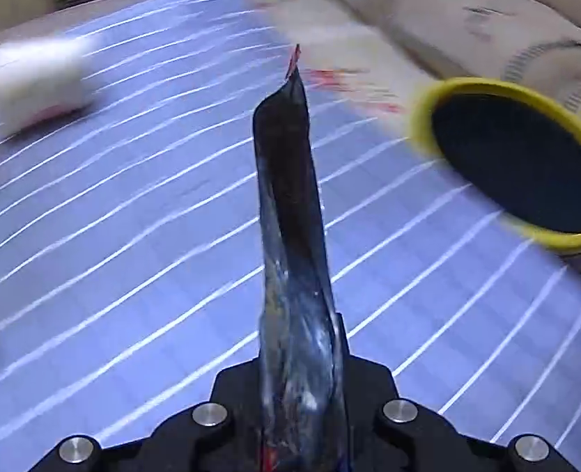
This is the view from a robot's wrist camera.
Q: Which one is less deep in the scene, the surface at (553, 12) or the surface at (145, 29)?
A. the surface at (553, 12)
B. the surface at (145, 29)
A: B
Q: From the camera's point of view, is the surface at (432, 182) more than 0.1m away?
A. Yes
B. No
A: A
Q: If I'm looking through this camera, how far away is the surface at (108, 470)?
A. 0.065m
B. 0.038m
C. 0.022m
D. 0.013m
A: A
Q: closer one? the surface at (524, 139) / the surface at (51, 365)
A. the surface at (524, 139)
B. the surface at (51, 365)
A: B
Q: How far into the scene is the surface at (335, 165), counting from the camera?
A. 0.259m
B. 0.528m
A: A
